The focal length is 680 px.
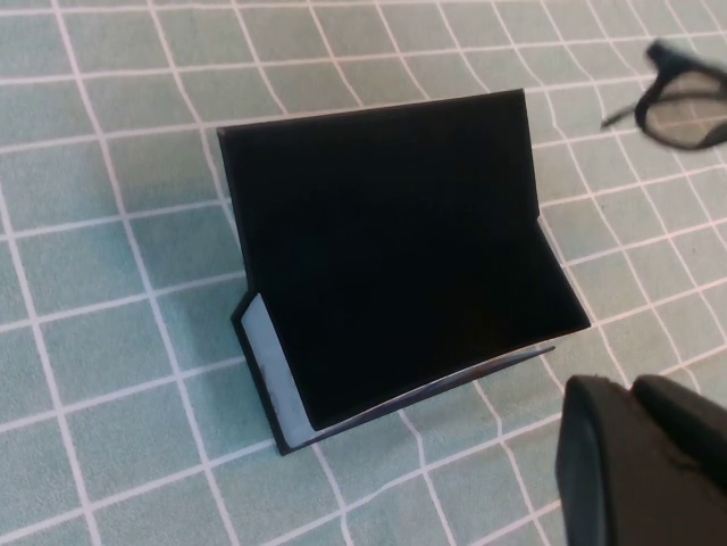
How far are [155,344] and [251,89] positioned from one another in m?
0.156

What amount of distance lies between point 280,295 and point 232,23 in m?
0.189

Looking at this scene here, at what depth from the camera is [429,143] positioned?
1.053 ft

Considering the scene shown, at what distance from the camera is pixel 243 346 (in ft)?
1.031

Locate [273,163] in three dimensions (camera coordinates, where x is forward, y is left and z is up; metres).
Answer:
(0.286, 0.036, 0.050)

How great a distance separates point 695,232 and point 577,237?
99 mm

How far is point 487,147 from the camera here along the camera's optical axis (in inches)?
13.22

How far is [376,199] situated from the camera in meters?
0.307

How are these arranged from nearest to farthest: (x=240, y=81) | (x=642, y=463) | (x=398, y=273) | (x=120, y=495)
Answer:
1. (x=642, y=463)
2. (x=120, y=495)
3. (x=398, y=273)
4. (x=240, y=81)

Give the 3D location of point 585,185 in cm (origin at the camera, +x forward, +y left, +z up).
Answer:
(44.2, -14.5, 6.2)

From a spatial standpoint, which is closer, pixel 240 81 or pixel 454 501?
pixel 454 501

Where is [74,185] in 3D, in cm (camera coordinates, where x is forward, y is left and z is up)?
(31.9, 13.1, 4.5)

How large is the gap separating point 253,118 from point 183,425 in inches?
6.64

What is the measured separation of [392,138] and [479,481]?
169mm

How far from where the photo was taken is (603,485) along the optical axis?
8.0cm

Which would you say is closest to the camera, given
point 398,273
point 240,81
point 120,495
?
point 120,495

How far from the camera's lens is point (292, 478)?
0.301 metres

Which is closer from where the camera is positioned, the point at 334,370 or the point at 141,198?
the point at 334,370

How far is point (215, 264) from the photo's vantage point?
32.8 cm

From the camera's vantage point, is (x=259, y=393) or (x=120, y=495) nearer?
(x=120, y=495)

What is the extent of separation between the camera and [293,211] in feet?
0.950

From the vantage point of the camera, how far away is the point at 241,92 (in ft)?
1.227

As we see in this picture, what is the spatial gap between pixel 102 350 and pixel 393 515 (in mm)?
147
